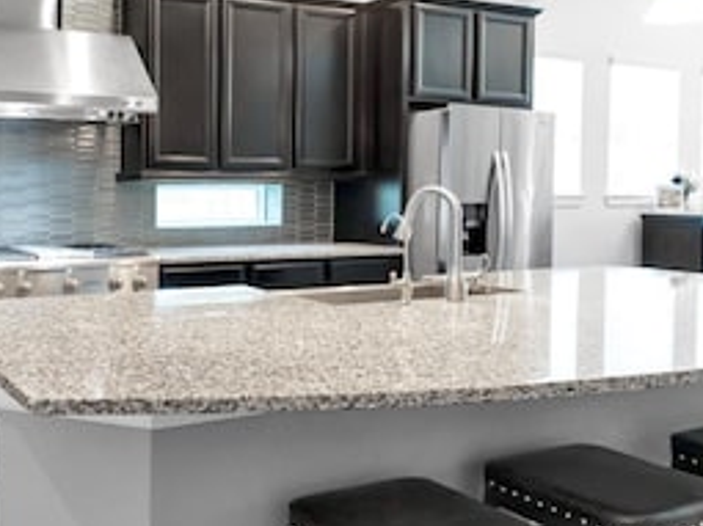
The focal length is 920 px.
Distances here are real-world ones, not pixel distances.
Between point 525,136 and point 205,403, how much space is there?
4.54 m

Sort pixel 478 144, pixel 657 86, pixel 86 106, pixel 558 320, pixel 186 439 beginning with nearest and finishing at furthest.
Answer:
1. pixel 186 439
2. pixel 558 320
3. pixel 86 106
4. pixel 478 144
5. pixel 657 86

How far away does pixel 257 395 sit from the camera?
1.38 m

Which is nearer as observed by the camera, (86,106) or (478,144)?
(86,106)

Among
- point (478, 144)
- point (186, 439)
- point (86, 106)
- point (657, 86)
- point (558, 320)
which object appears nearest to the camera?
point (186, 439)

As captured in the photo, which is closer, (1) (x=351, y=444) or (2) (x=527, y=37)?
(1) (x=351, y=444)

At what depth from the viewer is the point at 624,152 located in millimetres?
7748

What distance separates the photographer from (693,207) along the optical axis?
8045mm

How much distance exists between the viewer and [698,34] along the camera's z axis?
827 centimetres

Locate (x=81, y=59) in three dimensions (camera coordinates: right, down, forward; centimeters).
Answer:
(-130, -98, 430)

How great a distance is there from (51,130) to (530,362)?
142 inches

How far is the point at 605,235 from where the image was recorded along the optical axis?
757cm

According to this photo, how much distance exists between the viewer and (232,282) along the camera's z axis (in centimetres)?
468

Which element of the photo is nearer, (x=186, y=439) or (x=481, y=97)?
(x=186, y=439)

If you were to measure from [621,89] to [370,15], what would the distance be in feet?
9.64

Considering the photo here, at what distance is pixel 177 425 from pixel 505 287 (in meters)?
1.68

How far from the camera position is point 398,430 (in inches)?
78.0

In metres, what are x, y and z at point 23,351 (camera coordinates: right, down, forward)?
(-0.61, 0.16, 1.64)

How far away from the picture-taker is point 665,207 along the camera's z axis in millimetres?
7879

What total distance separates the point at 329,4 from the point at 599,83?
2892mm

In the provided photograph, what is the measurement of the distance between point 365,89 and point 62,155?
1.83m

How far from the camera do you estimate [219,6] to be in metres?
4.95

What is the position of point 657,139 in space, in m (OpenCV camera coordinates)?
(2.42, -0.99, 8.01)
